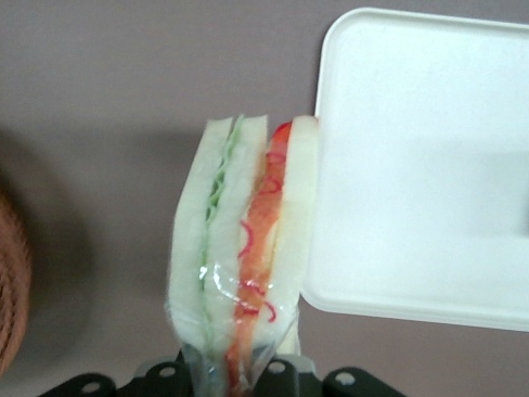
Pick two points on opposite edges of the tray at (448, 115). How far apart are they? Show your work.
True span ≈ 27.3 cm
Opposite edges: (464, 323), (493, 22)
Span in pixels = sqrt((493 - 464)^2 + (323 - 22)^2) = 302 px
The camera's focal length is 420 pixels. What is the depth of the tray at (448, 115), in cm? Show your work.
Distance from the camera = focal length * true span / span in pixels = 420 * 27.3 / 302 = 38.0 cm
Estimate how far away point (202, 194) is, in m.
0.152
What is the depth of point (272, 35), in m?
0.348
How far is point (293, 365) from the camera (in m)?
0.119
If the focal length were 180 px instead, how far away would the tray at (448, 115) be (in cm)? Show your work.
Distance from the camera = focal length * true span / span in pixels = 180 * 27.3 / 302 = 16.3 cm
